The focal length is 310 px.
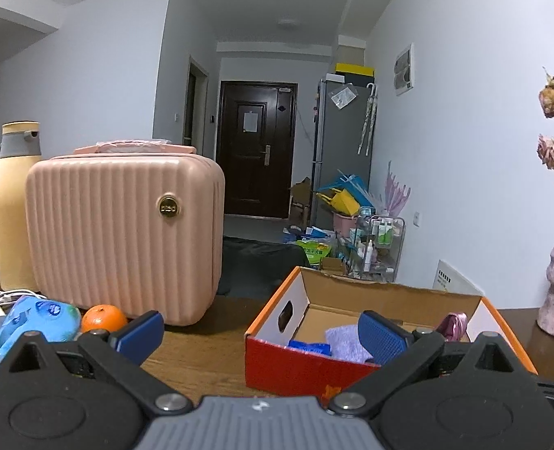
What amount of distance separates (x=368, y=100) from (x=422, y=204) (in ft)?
4.99

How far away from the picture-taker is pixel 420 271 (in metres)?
1.61

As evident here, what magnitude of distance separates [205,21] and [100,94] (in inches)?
71.63

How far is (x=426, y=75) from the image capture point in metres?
1.57

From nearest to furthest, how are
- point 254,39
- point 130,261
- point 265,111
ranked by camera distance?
point 130,261 < point 254,39 < point 265,111

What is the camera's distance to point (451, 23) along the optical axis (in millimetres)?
1166

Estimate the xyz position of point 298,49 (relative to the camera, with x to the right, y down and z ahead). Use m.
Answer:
(0.346, -2.595, 3.993)

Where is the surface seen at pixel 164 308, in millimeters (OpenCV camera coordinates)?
(-151, 112, 381)

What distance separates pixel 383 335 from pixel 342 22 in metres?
3.65

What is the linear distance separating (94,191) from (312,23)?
3.82 metres

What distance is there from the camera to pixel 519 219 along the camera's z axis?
0.81m

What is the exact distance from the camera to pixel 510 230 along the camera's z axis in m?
0.86

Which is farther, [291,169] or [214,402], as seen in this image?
[291,169]

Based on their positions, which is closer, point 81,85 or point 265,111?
point 81,85

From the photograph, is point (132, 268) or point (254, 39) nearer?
point (132, 268)

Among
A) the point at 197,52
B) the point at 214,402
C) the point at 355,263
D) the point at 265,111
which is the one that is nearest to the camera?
the point at 214,402

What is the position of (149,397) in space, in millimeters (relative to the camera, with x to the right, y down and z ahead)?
(-29, 39, 57)

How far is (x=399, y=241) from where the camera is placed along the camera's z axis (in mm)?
1944

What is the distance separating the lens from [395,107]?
2189mm

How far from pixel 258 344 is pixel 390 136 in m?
2.42

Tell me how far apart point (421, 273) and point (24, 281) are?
5.793ft

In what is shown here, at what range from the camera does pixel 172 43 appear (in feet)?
7.99

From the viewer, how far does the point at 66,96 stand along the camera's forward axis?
2.30 m
